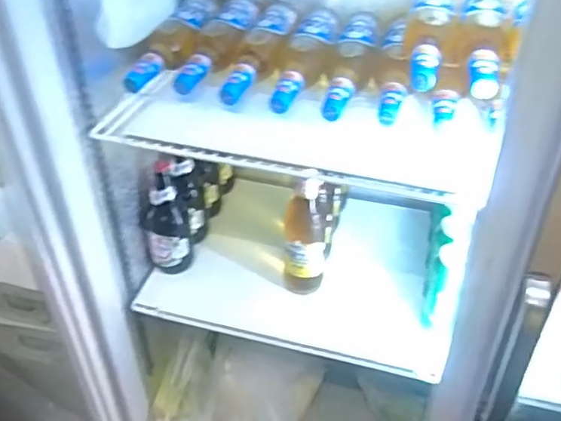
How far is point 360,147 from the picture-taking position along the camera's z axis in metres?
0.83

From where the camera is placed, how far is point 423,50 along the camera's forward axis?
27.21 inches

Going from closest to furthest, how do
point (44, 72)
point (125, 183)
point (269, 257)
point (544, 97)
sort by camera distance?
point (544, 97)
point (44, 72)
point (125, 183)
point (269, 257)

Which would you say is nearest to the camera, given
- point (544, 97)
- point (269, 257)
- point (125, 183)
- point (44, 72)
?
point (544, 97)

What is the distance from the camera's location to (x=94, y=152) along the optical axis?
0.79 meters

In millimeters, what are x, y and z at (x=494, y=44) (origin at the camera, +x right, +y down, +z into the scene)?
(283, -218, 706)

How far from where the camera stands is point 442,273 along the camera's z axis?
83.9 centimetres

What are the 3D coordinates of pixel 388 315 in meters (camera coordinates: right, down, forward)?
(0.185, 0.177, 0.959)

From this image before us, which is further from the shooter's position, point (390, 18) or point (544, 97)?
point (390, 18)

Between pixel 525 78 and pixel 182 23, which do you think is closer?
pixel 525 78

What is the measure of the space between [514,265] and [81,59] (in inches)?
22.85

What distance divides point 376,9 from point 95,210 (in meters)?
0.55

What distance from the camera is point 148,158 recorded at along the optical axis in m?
0.95

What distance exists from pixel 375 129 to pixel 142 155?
394 millimetres

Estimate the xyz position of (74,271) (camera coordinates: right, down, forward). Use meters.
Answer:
(-0.290, 0.084, 0.808)

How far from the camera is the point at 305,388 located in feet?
3.88

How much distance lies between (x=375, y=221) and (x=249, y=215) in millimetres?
260

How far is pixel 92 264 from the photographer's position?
2.808 feet

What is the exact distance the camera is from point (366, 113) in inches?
32.21

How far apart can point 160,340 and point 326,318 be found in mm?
415

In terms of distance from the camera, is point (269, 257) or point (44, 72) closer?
point (44, 72)

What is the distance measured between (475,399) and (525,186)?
12.99 inches

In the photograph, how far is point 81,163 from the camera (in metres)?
0.77
